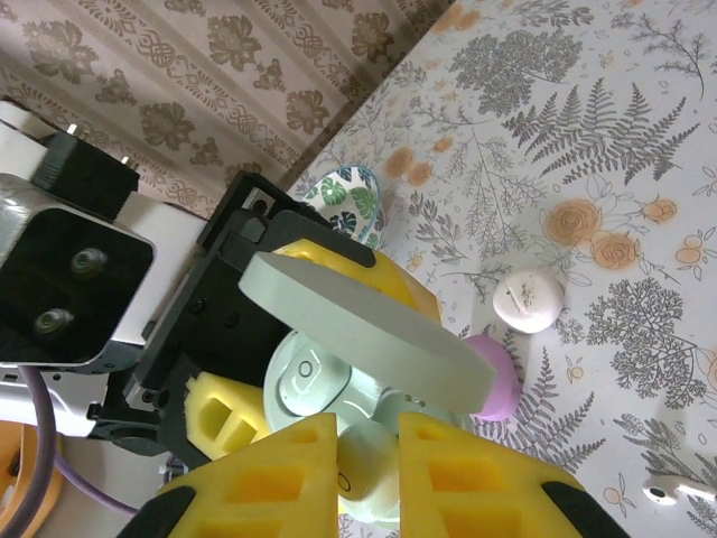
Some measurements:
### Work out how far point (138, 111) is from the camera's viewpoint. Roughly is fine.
Looks like 56 cm.

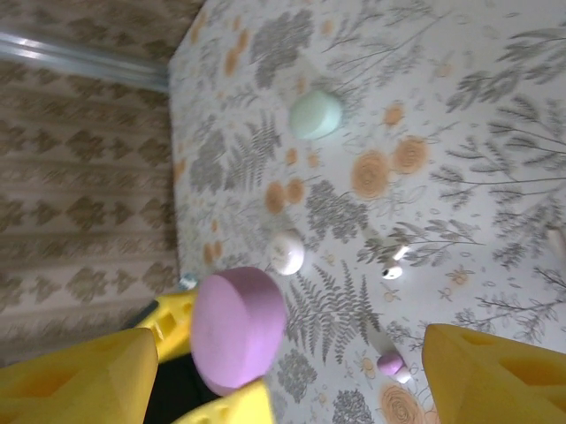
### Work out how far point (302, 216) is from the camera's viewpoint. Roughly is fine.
Looks like 38 cm.

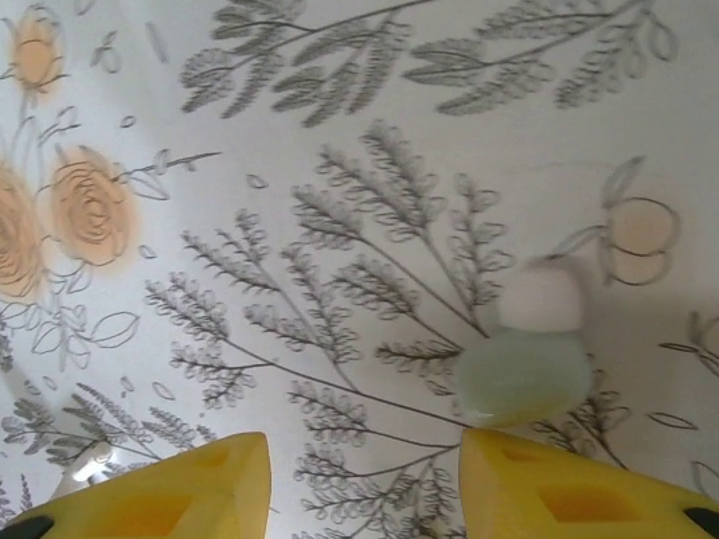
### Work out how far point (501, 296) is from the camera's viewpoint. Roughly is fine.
Looks like 9 cm.

